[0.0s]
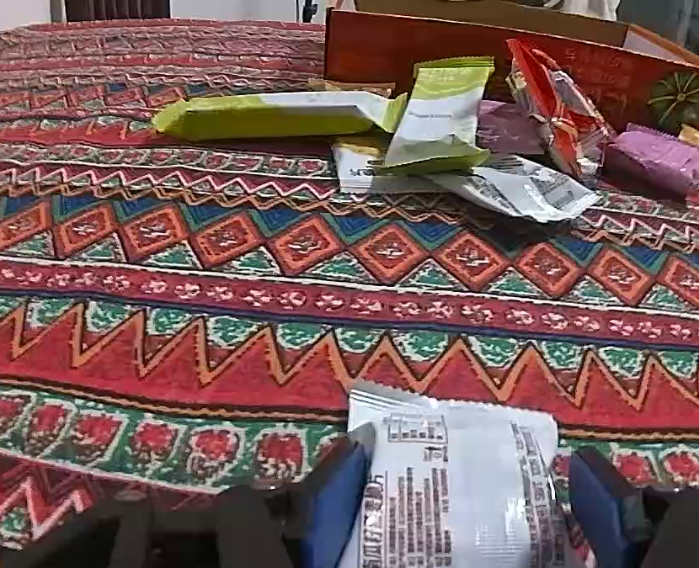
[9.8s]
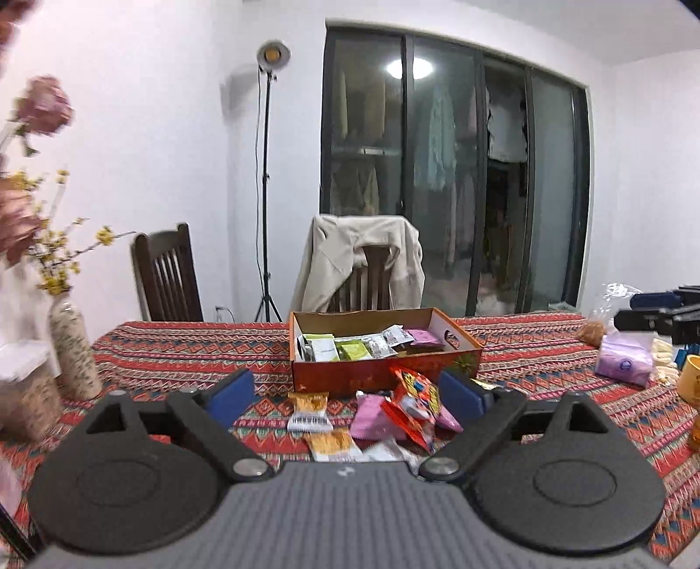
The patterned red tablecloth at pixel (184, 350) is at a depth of 63cm.
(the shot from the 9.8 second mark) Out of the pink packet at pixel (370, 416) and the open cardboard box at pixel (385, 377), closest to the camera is the pink packet.
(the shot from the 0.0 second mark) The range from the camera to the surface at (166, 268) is 25cm.
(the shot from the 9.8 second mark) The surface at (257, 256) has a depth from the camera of 196cm.
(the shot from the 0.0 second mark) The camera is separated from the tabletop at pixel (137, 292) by 24cm.
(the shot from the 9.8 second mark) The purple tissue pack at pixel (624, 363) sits 47cm from the camera.
